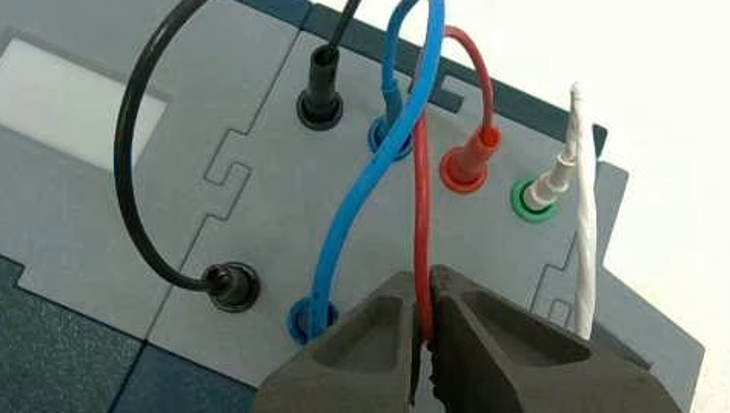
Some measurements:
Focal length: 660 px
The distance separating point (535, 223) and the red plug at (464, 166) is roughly 3.0 cm.
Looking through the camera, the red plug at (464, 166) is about 17.9 cm away.
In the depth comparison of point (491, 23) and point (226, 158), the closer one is point (226, 158).
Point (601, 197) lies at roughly 19.5 cm from the camera.
